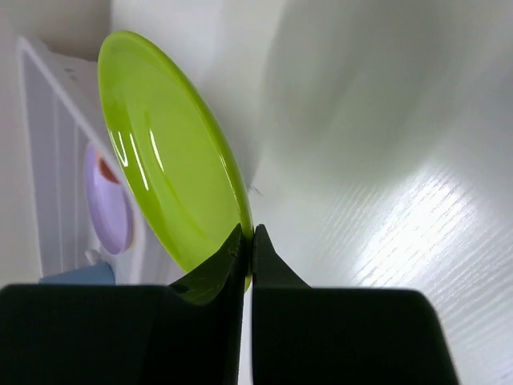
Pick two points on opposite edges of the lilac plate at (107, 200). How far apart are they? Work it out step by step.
Actual size ≈ 19.6 cm
Edges: (88, 146), (123, 251)
Size in pixels = √((123 − 88)² + (251 − 146)²) = 111 px
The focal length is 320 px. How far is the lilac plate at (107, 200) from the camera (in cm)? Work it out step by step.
Distance = focal length × actual size ÷ size in pixels = 320 × 19.6 ÷ 111 = 56.5 cm
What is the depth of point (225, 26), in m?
0.294
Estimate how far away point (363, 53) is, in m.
0.211
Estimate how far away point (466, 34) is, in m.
0.170
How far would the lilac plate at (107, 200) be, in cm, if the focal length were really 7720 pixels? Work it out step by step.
Distance = focal length × actual size ÷ size in pixels = 7720 × 19.6 ÷ 111 = 1363.2 cm
